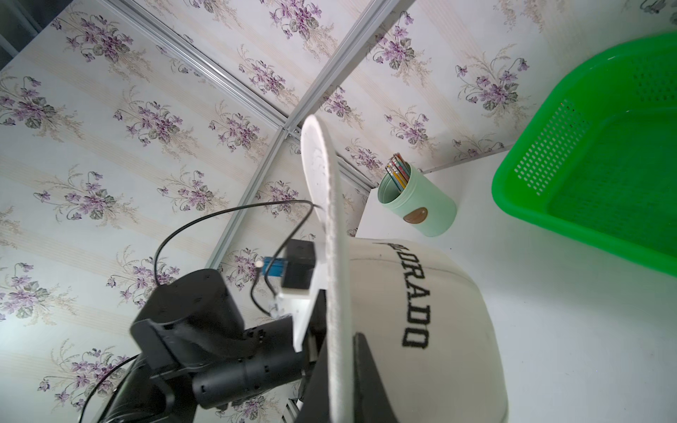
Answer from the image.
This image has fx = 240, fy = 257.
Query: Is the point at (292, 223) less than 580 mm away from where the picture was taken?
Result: no
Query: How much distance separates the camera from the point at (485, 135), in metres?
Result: 0.551 m
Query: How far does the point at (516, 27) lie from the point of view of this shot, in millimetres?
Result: 371 mm
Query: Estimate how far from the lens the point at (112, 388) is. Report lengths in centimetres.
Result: 55.0 cm
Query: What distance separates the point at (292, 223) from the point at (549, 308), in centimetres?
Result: 66.6 cm
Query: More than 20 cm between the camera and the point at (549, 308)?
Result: yes
